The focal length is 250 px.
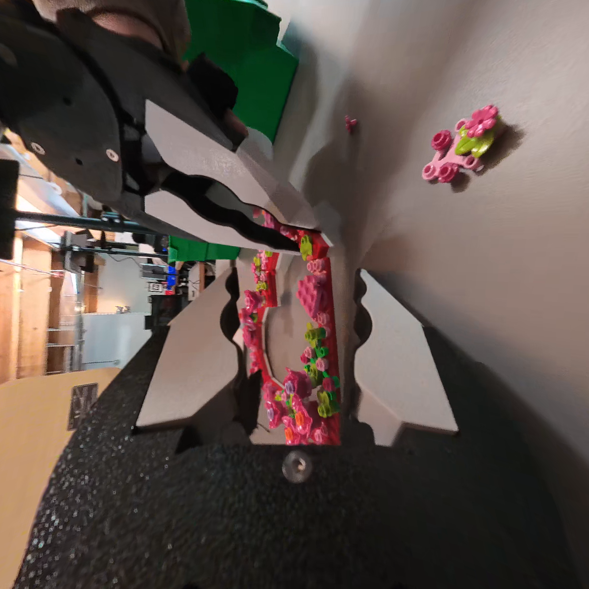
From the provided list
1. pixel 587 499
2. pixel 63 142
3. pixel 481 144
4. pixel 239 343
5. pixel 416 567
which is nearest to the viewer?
pixel 416 567

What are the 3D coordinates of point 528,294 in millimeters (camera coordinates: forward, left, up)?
(82, -78, 0)

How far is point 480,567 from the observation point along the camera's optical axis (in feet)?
0.13

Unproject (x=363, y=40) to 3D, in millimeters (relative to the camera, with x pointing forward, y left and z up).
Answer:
(156, -44, 160)

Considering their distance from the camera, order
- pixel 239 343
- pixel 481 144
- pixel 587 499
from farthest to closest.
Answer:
1. pixel 239 343
2. pixel 481 144
3. pixel 587 499

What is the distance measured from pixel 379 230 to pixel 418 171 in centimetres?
3.4

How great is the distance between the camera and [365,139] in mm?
153

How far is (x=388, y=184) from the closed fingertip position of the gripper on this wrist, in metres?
0.07

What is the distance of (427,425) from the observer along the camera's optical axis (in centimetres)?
6.1

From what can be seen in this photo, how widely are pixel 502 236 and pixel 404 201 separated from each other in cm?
5.0

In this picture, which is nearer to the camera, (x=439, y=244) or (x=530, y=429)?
(x=530, y=429)

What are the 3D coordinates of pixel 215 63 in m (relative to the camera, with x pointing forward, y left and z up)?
(0.211, 0.067, 0.198)

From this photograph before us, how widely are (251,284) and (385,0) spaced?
0.28 meters

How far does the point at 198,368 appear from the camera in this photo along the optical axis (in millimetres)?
74

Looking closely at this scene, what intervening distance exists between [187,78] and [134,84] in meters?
0.02

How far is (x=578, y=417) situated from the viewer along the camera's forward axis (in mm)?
72

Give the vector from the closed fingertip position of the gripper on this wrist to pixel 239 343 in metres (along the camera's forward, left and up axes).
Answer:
(0.225, 0.085, -0.090)

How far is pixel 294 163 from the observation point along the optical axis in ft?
0.78

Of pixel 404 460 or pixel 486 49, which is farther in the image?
pixel 486 49

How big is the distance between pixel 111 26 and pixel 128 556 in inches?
7.46

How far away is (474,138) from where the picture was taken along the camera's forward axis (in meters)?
0.09

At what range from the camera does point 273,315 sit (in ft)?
0.89

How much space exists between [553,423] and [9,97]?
0.25 meters

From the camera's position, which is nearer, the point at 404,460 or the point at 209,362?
the point at 404,460

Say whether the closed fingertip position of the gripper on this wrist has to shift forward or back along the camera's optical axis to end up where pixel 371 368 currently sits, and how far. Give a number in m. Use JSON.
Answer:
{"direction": "back", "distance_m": 0.077}

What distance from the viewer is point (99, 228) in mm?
503

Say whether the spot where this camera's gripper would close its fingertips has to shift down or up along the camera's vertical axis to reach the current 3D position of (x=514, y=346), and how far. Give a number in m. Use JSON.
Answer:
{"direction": "down", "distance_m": 0.033}
